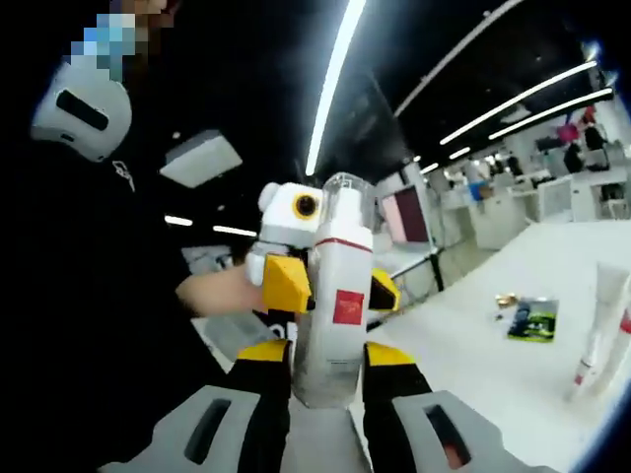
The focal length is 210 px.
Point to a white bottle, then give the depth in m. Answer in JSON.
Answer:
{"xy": [333, 315], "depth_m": 0.089}

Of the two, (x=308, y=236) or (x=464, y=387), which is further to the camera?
(x=464, y=387)

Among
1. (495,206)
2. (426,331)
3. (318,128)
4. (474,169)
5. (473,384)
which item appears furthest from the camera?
(474,169)

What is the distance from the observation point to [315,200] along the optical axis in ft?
0.669

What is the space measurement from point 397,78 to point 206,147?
2831mm

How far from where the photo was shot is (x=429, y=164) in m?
4.615

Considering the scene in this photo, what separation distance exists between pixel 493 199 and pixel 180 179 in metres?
4.175

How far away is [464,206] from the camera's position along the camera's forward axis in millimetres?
2744

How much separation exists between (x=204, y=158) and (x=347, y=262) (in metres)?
2.836

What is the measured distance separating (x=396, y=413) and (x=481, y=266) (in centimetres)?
81.9

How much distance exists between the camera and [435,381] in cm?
28.9

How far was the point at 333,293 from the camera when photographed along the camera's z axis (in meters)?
0.091

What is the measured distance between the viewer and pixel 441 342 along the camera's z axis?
391 millimetres

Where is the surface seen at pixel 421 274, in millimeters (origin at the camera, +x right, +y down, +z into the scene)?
(1013, 297, 2096)

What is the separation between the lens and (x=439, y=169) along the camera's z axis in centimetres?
453.3

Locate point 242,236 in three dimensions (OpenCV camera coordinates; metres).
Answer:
(-1.876, -0.243, 4.293)

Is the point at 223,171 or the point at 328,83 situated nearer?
the point at 328,83

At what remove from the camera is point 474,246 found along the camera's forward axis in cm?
285.2

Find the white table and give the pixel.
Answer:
(493,374)
